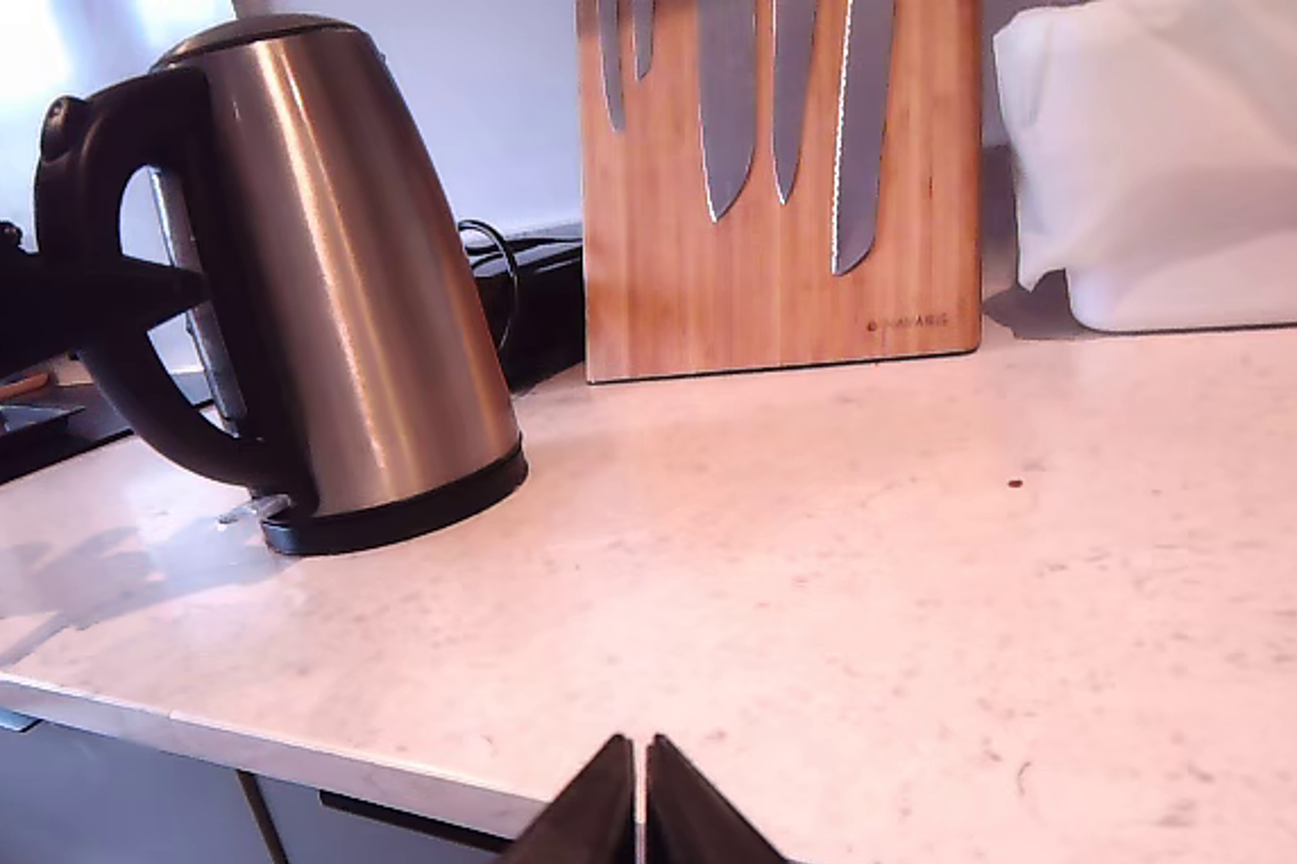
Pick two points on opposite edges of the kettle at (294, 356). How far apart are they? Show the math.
True size ≈ 23.9 cm
Edges: (174, 49), (368, 545)
Size in pixels = √((368 - 174)² + (545 - 49)²) = 533 px
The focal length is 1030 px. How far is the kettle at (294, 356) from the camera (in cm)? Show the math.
Depth = focal length · true size / size in pixels = 1030 · 23.9 / 533 = 46.2 cm
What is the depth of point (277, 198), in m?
0.466
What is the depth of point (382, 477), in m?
0.514
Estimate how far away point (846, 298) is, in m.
0.662
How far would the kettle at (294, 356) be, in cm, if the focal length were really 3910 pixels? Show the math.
Depth = focal length · true size / size in pixels = 3910 · 23.9 / 533 = 175.3 cm
